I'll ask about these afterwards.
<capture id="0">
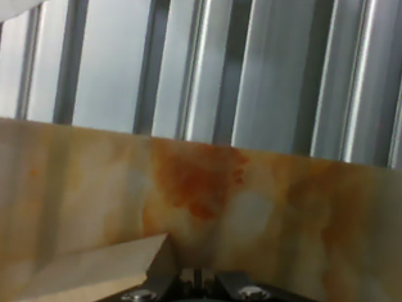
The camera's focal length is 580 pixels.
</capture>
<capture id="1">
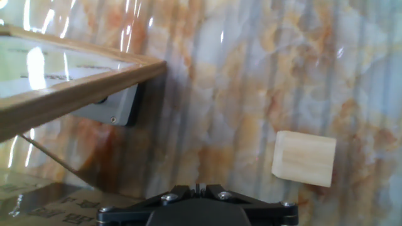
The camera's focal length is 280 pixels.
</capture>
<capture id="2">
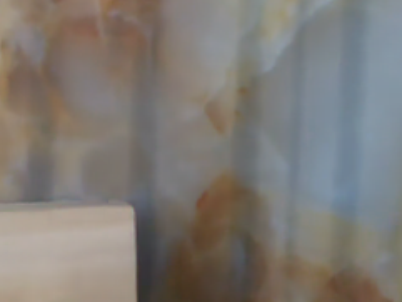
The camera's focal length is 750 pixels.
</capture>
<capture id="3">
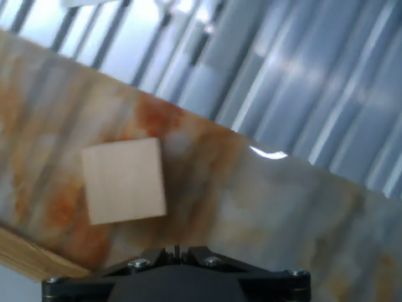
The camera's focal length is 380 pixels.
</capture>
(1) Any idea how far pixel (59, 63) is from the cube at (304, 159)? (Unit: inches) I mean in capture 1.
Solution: 11.8
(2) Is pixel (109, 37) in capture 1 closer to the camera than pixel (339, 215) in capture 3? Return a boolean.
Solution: False
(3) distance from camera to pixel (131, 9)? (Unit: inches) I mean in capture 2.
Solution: 11.3
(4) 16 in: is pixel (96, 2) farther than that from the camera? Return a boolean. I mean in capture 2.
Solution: False
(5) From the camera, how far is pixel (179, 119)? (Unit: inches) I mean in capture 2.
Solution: 11.4
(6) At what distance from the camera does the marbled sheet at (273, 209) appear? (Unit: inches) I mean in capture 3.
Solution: 14.3
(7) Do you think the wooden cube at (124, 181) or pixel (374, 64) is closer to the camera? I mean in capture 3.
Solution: wooden cube at (124, 181)
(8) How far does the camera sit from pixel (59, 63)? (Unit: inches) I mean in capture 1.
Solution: 12.2
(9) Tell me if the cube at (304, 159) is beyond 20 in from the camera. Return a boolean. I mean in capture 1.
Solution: False
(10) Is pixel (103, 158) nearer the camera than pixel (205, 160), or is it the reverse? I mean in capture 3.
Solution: pixel (103, 158)
